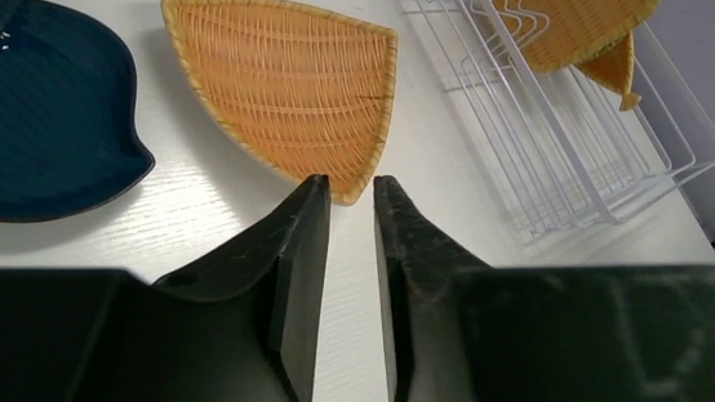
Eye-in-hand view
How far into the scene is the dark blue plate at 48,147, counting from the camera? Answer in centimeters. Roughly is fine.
33 centimeters

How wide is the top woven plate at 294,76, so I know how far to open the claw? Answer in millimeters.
180 millimeters

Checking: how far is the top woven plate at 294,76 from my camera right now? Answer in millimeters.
437 millimeters

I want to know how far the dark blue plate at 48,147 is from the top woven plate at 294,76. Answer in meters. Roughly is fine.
0.19 meters

